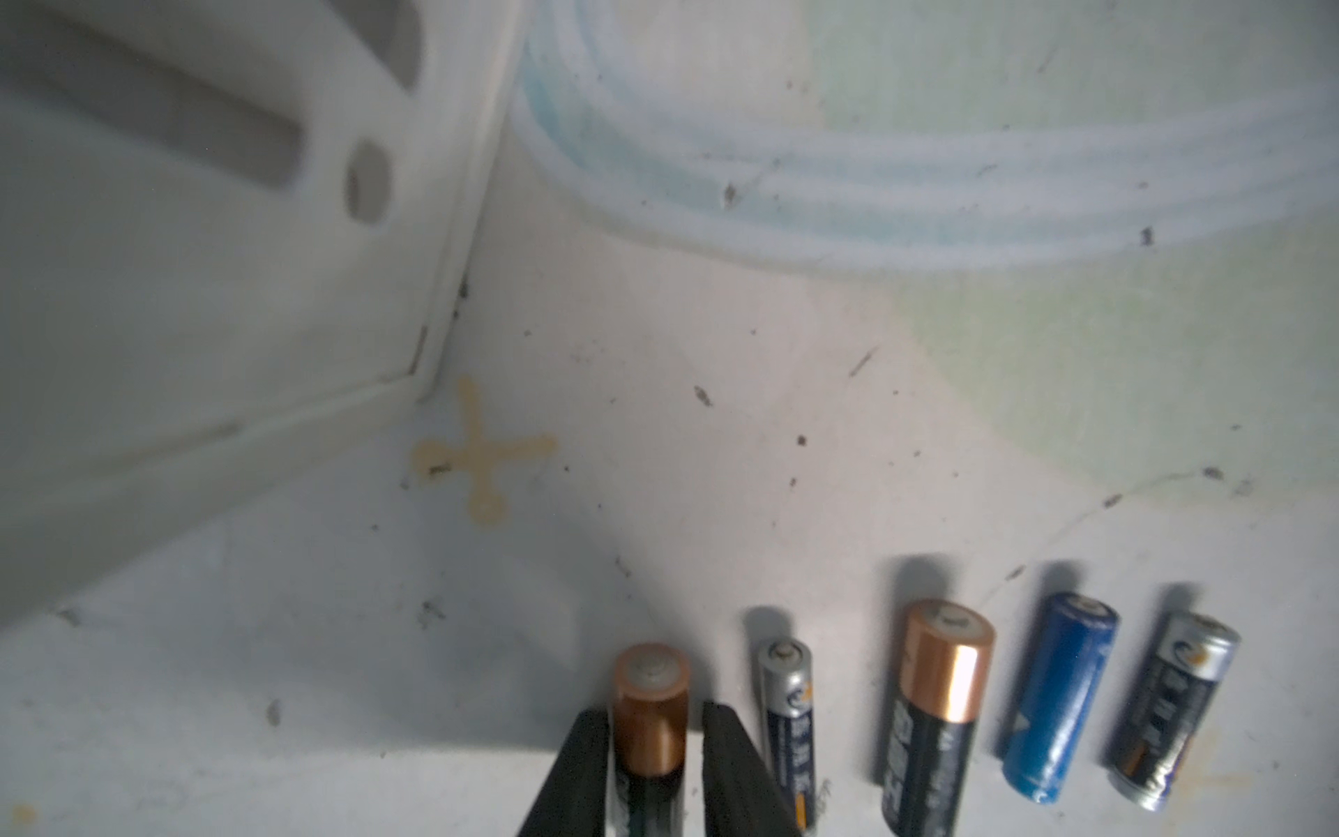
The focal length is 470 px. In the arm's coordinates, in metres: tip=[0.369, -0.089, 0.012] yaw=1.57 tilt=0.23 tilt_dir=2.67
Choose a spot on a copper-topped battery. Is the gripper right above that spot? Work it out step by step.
Copper-topped battery: pixel (649, 697)
Going straight down, the gripper lands at: (658, 703)
Gap right in the image ≈ -0.003 m
Gap up in the image ≈ 0.012 m
Image right, in the arm's axes = (cos(yaw), sin(yaw)) = (cos(1.57), sin(1.57)) = (0.001, 1.000)
Image up, in the arm's axes = (-sin(yaw), cos(yaw)) = (-1.000, 0.001)
Move = gap right × image right + gap up × image up = -0.003 × (0.001, 1.000) + 0.012 × (-1.000, 0.001) = (-0.012, -0.003) m
New position = tip + move = (0.369, -0.089) + (-0.012, -0.003) = (0.357, -0.092) m
Length of the move = √((-0.012)² + (-0.003)²) = 0.012 m
Lined up (within 0.02 m)? 0.012 < 0.02, so yes
